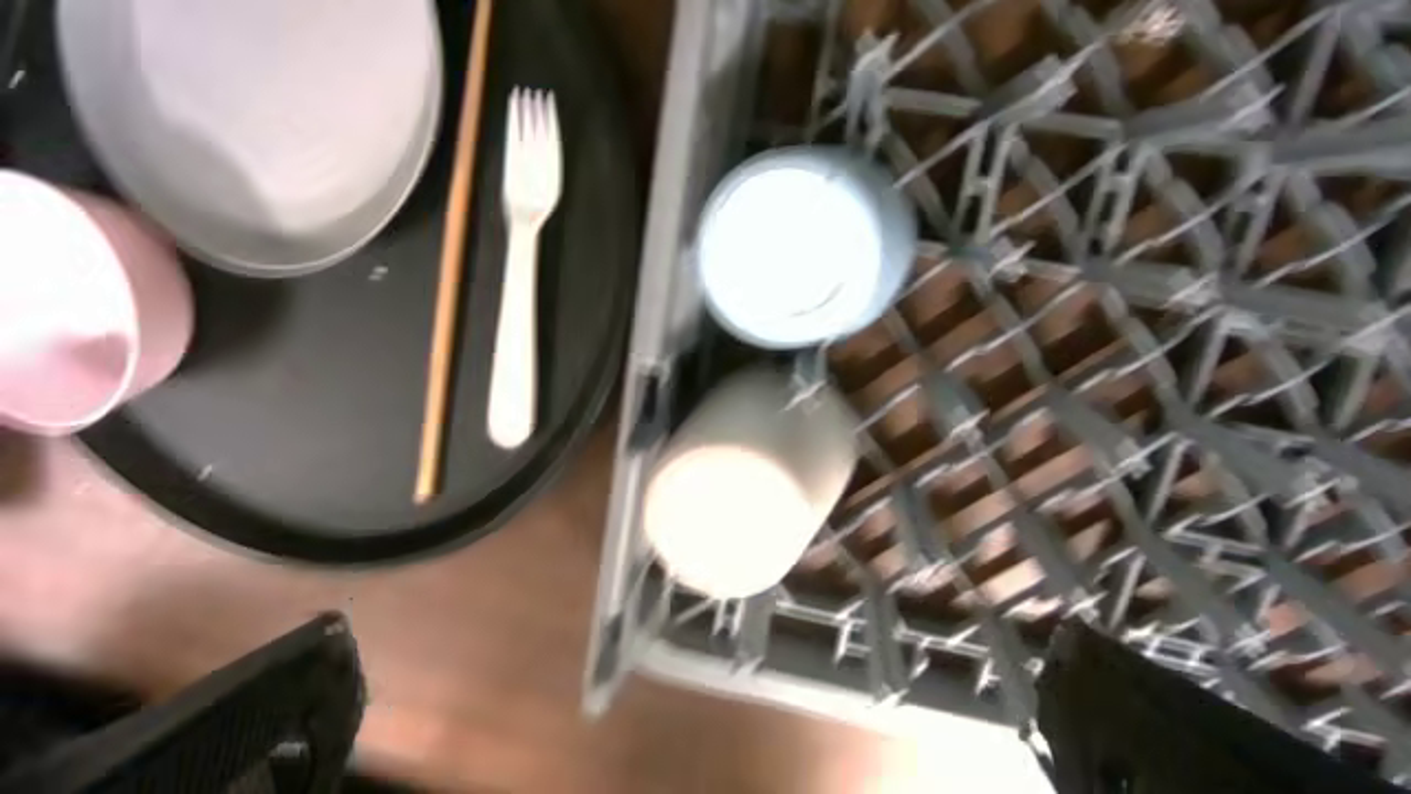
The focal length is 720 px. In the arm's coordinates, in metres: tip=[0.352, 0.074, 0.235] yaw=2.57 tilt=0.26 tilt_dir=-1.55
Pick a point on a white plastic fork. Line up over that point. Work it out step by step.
White plastic fork: pixel (532, 135)
Where the gripper would land: (773, 378)
Gap right in the picture ≈ -0.110 m
Gap up in the picture ≈ 0.098 m
Picture right, in the arm's axes = (cos(yaw), sin(yaw)) = (cos(2.57), sin(2.57)) = (-0.841, 0.541)
Picture up, in the arm's axes = (-sin(yaw), cos(yaw)) = (-0.541, -0.841)
Move = gap right · picture right + gap up · picture up = -0.110 · (-0.841, 0.541) + 0.098 · (-0.541, -0.841) = (0.039, -0.142) m
Target = tip + move = (0.352, 0.074) + (0.039, -0.142) = (0.391, -0.068) m
Length of the move = √(0.039² + (-0.142)²) = 0.147 m
Lined up already (within 0.02 m)? 0.147 ≥ 0.02, so no
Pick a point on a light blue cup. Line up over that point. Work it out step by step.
Light blue cup: pixel (805, 241)
Where the gripper would land: (773, 378)
Gap right in the picture ≈ 0.011 m
Gap up in the picture ≈ 0.053 m
Picture right, in the arm's axes = (cos(yaw), sin(yaw)) = (cos(2.57), sin(2.57)) = (-0.841, 0.541)
Picture up, in the arm's axes = (-sin(yaw), cos(yaw)) = (-0.541, -0.841)
Move = gap right · picture right + gap up · picture up = 0.011 · (-0.841, 0.541) + 0.053 · (-0.541, -0.841) = (-0.038, -0.039) m
Target = tip + move = (0.352, 0.074) + (-0.038, -0.039) = (0.314, 0.035) m
Length of the move = √((-0.038)² + (-0.039)²) = 0.054 m
Lined up already (within 0.02 m)? 0.054 ≥ 0.02, so no
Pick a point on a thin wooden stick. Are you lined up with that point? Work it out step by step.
Thin wooden stick: pixel (464, 177)
Where the gripper would land: (773, 378)
Gap right in the picture ≈ -0.146 m
Gap up in the picture ≈ 0.081 m
Picture right, in the arm's axes = (cos(yaw), sin(yaw)) = (cos(2.57), sin(2.57)) = (-0.841, 0.541)
Picture up, in the arm's axes = (-sin(yaw), cos(yaw)) = (-0.541, -0.841)
Move = gap right · picture right + gap up · picture up = -0.146 · (-0.841, 0.541) + 0.081 · (-0.541, -0.841) = (0.079, -0.147) m
Target = tip + move = (0.352, 0.074) + (0.079, -0.147) = (0.431, -0.073) m
Length of the move = √(0.079² + (-0.147)²) = 0.167 m
Lined up (within 0.02 m)? 0.167 ≥ 0.02, so no
